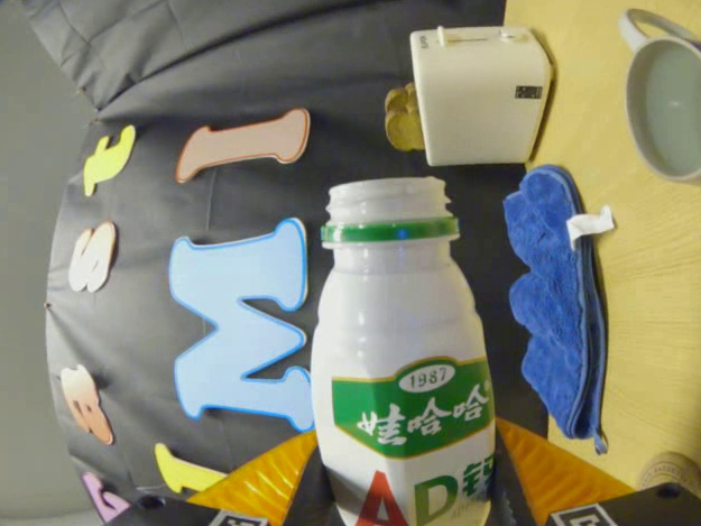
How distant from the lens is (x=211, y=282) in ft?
2.119

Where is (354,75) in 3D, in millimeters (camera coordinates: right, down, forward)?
(-6, -468, 694)

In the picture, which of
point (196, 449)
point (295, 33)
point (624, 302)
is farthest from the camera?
point (295, 33)

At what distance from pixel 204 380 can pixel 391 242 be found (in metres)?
0.643

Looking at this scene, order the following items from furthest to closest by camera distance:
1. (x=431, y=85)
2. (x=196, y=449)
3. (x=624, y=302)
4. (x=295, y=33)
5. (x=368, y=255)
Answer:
(x=295, y=33) → (x=196, y=449) → (x=431, y=85) → (x=624, y=302) → (x=368, y=255)

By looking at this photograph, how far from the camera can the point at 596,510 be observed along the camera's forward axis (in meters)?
0.051

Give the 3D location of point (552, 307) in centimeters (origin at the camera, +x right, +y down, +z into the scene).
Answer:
(22.4, 5.7, 35.2)

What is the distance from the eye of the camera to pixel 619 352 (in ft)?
0.867

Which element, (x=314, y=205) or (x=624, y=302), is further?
(x=314, y=205)

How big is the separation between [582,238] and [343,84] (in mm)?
618

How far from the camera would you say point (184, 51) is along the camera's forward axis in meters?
0.845

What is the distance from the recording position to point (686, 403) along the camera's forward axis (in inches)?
5.81

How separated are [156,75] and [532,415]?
55.00 inches

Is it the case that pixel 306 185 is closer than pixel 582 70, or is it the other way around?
pixel 582 70

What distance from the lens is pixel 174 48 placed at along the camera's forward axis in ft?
2.777

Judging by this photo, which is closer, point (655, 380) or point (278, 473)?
point (278, 473)

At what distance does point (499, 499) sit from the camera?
0.268 ft

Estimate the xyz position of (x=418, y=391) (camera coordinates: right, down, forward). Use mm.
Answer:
(17, 38, 86)

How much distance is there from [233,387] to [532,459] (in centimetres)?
59.2

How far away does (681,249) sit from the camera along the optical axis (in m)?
0.171

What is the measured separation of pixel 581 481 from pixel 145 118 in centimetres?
120.8

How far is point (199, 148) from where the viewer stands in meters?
0.764

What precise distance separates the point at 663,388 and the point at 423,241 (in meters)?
0.266
